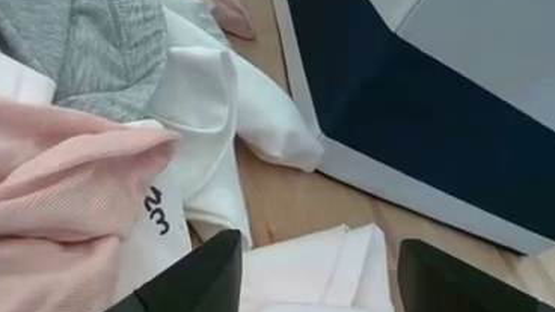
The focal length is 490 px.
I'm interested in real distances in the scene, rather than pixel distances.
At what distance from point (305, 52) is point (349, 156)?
7.2 cm

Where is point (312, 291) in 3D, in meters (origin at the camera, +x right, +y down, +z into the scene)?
(0.014, 0.053, 0.186)

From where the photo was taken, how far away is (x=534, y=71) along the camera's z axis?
0.226m

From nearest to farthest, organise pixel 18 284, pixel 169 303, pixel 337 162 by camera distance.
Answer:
1. pixel 169 303
2. pixel 18 284
3. pixel 337 162

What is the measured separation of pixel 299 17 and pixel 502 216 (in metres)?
0.182

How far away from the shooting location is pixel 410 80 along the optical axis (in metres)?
0.226

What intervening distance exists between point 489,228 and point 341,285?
171 millimetres

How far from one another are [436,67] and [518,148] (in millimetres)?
80

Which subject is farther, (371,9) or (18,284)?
(371,9)

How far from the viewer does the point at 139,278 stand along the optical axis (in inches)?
5.16

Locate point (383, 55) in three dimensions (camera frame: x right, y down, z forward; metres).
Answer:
(0.046, -0.044, 0.216)

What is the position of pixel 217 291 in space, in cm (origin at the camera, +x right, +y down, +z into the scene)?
(-1.0, 2.2, 7.7)

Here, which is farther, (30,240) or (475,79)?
(475,79)

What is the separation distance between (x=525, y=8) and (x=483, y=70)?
0.031 metres

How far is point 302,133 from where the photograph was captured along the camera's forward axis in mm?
236

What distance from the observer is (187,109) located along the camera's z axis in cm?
18.7

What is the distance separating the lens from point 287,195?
258mm

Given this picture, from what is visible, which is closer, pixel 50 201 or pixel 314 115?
pixel 50 201

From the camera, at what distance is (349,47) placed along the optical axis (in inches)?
9.37

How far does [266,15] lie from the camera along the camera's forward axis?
417mm

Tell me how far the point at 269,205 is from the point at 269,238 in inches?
0.88

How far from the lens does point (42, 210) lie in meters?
0.101

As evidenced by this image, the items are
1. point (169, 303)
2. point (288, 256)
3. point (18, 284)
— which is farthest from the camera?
point (288, 256)
